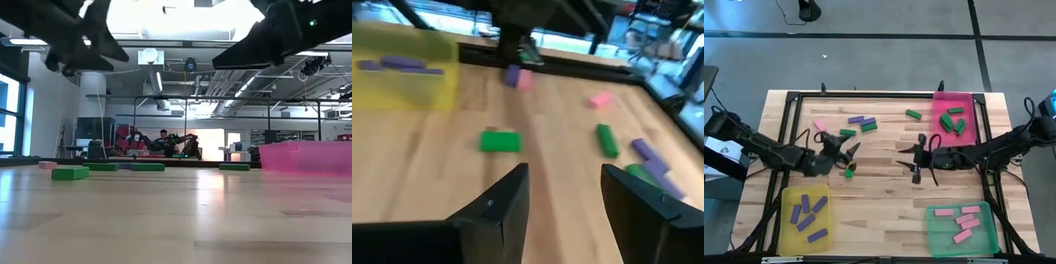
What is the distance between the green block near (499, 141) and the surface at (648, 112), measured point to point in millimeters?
371 millimeters

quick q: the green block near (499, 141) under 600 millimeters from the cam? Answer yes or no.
yes

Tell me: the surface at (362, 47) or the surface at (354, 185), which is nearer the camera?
the surface at (354, 185)

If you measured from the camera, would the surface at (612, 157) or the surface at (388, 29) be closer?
the surface at (612, 157)

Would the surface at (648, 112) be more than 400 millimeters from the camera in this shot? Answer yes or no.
yes

